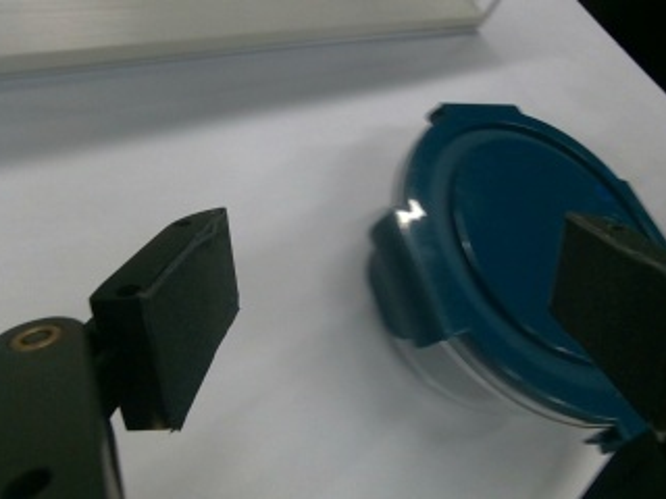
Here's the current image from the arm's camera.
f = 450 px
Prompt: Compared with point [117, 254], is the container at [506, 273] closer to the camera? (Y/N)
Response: Y

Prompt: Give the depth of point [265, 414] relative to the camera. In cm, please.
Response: 17.7 centimeters

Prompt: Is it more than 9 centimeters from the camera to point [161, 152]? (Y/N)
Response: Y

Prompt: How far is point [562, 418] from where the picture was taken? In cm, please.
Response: 14.8 centimeters

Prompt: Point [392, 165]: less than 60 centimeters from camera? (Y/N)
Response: Y

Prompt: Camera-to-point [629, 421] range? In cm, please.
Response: 15.0 centimeters

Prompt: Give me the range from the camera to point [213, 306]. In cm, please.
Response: 10.0 centimeters

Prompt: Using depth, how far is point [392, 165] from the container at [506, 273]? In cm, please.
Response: 12.6 centimeters

